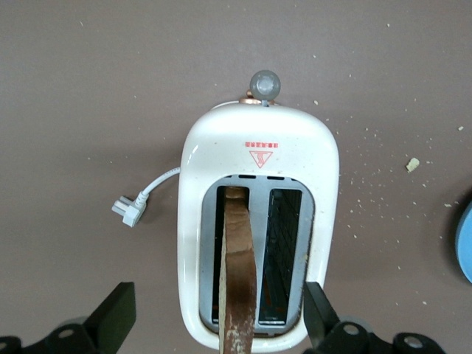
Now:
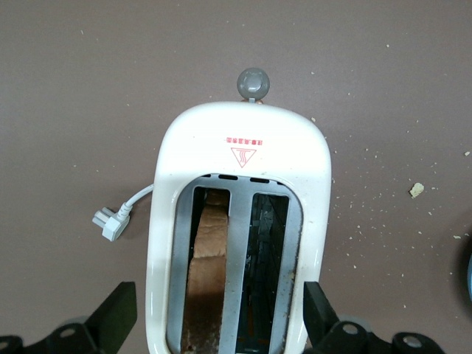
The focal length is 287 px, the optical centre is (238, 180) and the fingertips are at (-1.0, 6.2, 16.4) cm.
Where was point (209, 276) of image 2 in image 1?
[243, 271]
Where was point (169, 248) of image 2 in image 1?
[198, 241]
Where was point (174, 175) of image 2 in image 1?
[199, 178]
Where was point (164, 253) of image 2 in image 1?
[194, 244]
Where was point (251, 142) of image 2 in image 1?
[268, 145]
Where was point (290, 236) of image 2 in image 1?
[304, 224]
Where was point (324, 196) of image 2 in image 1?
[333, 189]
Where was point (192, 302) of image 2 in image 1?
[232, 292]
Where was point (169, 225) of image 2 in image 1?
[197, 221]
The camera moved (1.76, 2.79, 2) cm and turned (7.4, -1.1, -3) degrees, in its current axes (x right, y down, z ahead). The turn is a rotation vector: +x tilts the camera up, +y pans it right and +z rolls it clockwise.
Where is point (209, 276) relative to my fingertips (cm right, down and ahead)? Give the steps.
Same point in image 1: (243, 271)
Lens distortion: small
With the camera's turn undone = (243, 271) rotated by (-7.4, 1.1, 3) degrees = (243, 314)
Parallax in y = 314 - 276 = 38 px
Pixels from centre = 314 - 180 = 134 px
Depth = (focal length * move down - pixels from centre * move ahead) / parallax = (287 * 2.79 - 134 * 2) / 38 = (800.73 - 268) / 38 = 532.73 / 38 = 14.0 cm
Right of the camera = (x - centre x) * depth / focal length = (209 - 238) * 14.0 / 287 = -1.4 cm
Down from the camera = (y - centre y) * depth / focal length = (276 - 180) * 14.0 / 287 = 4.7 cm
Offset = (right, down, depth) - fingertips = (-1.4, 4.7, 14.0) - (-1.0, 6.2, 16.4) = (-0.4, -1.5, -2.4) cm
Between the fingers? maybe
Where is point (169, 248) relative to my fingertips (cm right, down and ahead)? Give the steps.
Same point in image 1: (198, 241)
Lens distortion: small
With the camera's turn undone = (198, 241) rotated by (-7.4, 1.1, 3) degrees = (198, 279)
Parallax in y = 279 - 248 = 31 px
Pixels from centre = 279 - 180 = 99 px
Depth = (focal length * move down - pixels from centre * move ahead) / parallax = (287 * 2.79 - 99 * 2) / 31 = (800.73 - 198) / 31 = 602.73 / 31 = 19.4 cm
Right of the camera = (x - centre x) * depth / focal length = (169 - 238) * 19.4 / 287 = -4.7 cm
Down from the camera = (y - centre y) * depth / focal length = (248 - 180) * 19.4 / 287 = 4.6 cm
Offset = (right, down, depth) - fingertips = (-4.7, 4.6, 19.4) - (-1.0, 6.2, 16.4) = (-3.7, -1.6, 3.0) cm
Between the fingers? no
